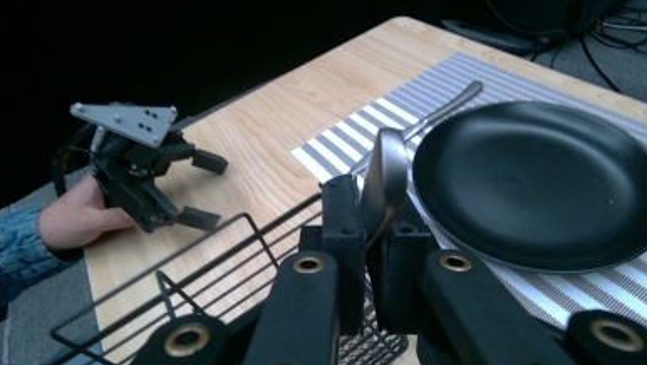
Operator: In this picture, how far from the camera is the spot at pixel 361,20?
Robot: 148.8 cm.
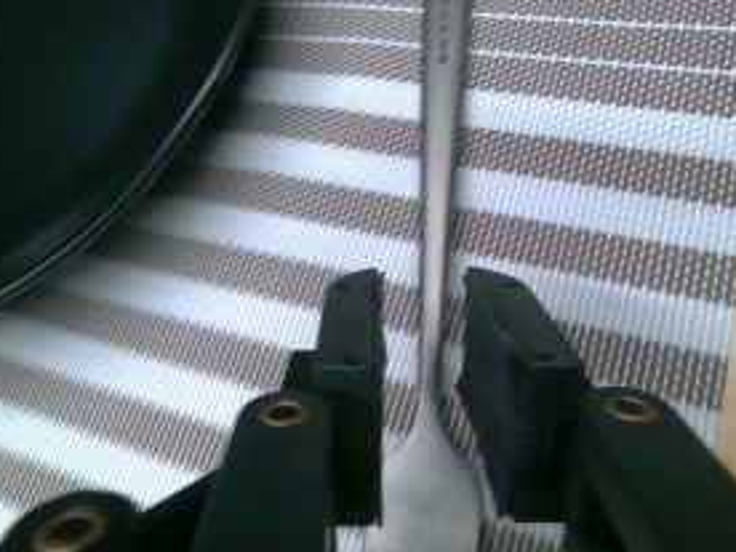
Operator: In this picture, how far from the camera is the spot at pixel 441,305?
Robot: 12.7 cm.
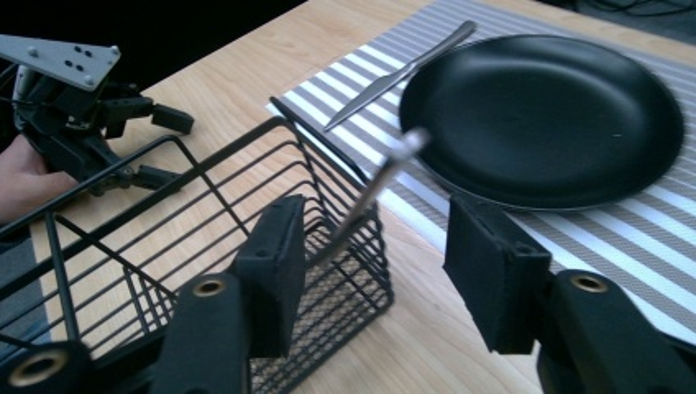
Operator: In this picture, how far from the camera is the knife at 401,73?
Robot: 38.2 cm.
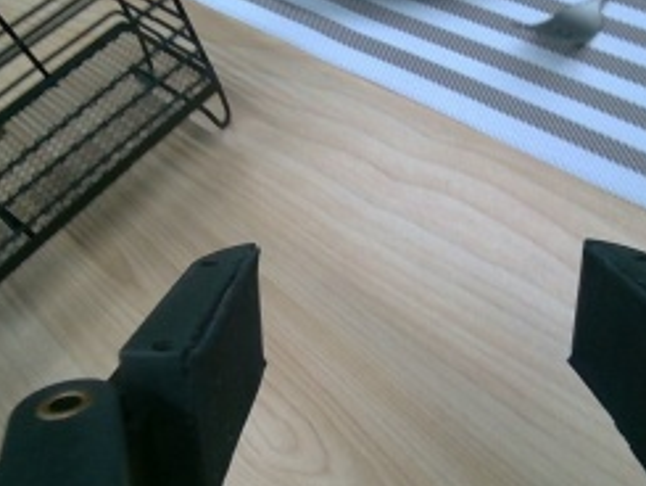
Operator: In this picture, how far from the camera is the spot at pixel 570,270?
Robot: 21.3 cm.
